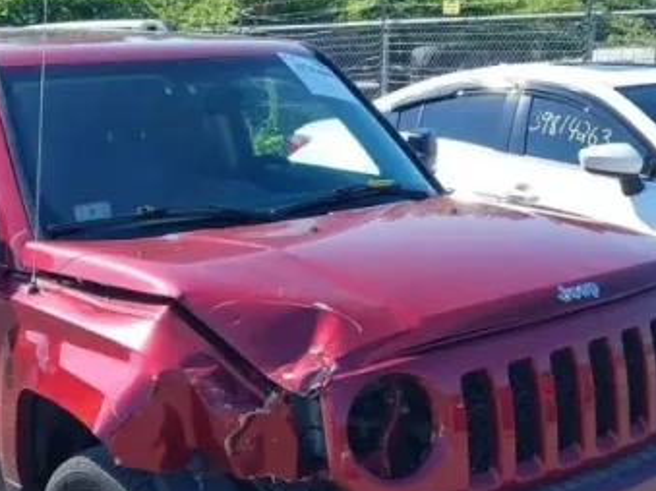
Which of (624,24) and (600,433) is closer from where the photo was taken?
(600,433)

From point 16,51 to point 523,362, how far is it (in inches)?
84.9

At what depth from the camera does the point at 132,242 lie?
11.9ft

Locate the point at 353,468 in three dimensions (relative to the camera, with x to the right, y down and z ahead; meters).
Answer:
(0.06, 0.52, 2.84)

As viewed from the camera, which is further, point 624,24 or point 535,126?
point 624,24

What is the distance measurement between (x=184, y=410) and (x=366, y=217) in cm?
122

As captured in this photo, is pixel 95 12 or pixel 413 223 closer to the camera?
pixel 413 223

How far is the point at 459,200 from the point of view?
4.42 m

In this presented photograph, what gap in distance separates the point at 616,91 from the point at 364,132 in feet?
7.77

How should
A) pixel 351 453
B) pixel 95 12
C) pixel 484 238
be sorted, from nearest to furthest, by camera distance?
1. pixel 351 453
2. pixel 484 238
3. pixel 95 12

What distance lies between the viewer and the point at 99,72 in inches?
167

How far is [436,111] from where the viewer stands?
7.59 meters

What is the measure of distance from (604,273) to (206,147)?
1.47 metres

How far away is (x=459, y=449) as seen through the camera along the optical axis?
9.73ft

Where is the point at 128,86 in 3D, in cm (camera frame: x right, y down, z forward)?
(-70, -56, 427)

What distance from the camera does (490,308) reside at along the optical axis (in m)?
3.13

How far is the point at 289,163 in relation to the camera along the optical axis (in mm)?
4394

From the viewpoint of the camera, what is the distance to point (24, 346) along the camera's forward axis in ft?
11.6

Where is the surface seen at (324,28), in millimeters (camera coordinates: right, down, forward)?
(-62, -2869, 16426)

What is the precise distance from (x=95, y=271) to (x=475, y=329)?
107 centimetres

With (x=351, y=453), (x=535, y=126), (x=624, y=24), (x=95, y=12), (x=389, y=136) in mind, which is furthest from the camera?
(x=95, y=12)

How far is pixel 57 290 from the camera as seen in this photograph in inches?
137

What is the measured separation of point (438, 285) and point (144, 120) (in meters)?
1.43
